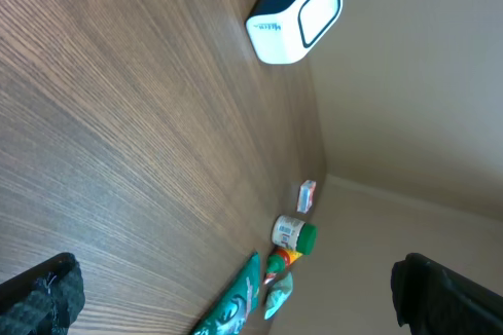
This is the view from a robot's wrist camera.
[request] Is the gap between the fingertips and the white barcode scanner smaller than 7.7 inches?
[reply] No.
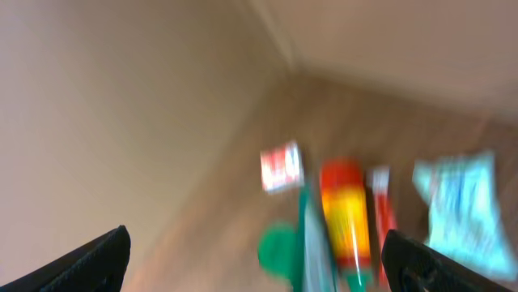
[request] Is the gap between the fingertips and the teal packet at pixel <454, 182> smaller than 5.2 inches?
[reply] No.
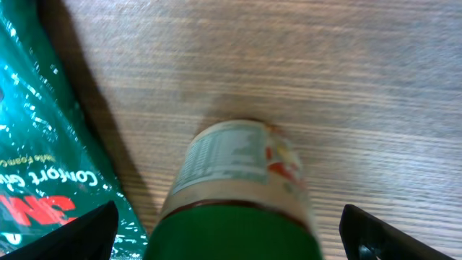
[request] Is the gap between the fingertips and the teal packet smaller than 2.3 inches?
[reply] No.
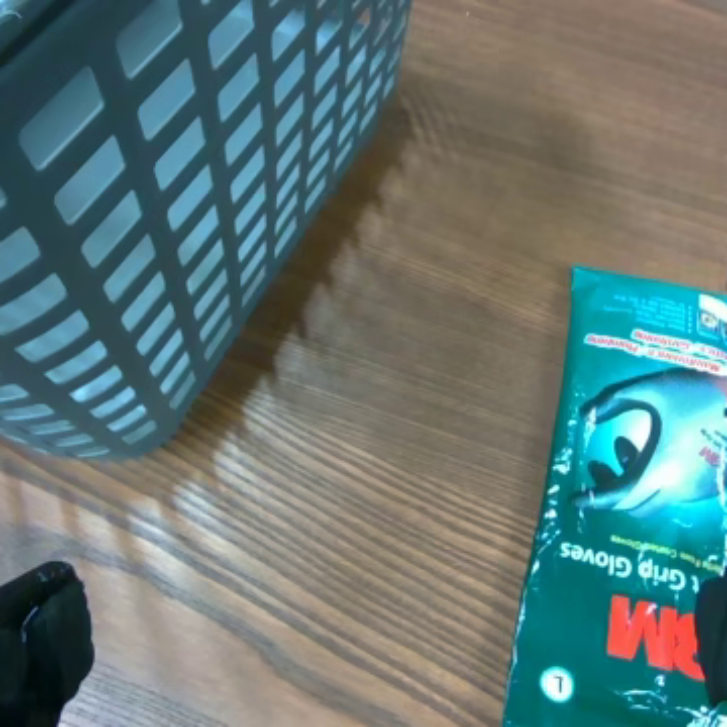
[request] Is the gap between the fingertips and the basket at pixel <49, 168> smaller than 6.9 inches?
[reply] Yes.
